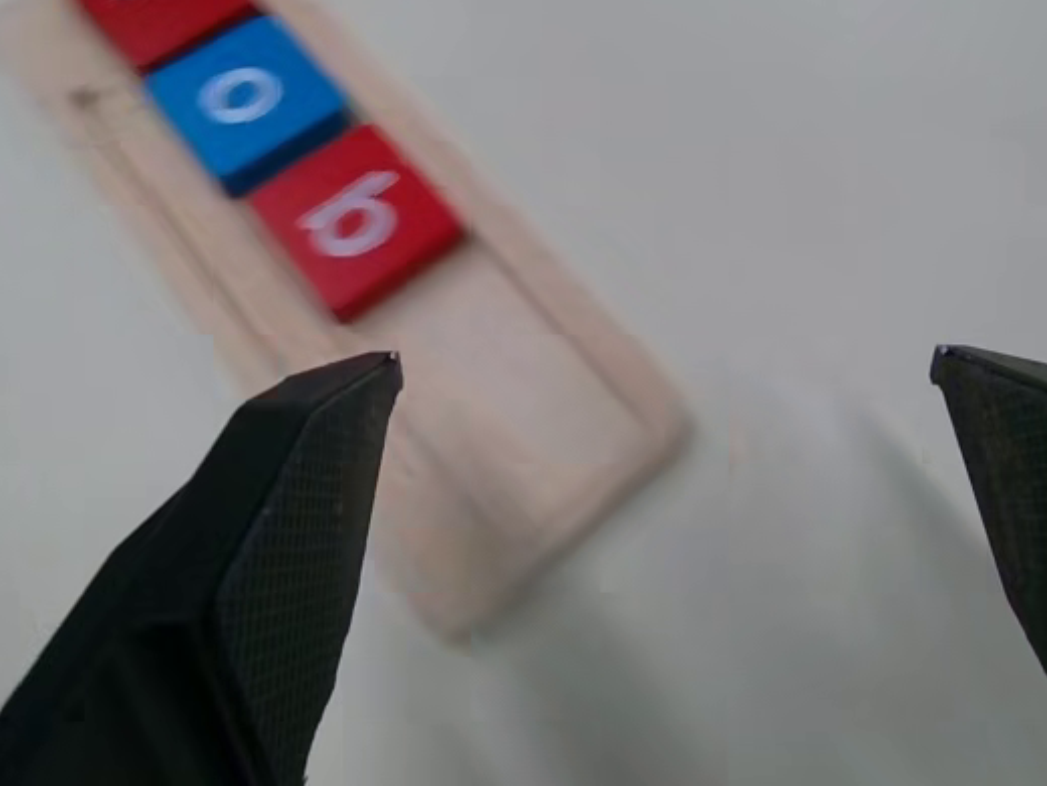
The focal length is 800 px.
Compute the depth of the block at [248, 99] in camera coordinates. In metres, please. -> approx. 0.165 m
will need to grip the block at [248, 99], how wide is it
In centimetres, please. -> approx. 3.0 cm
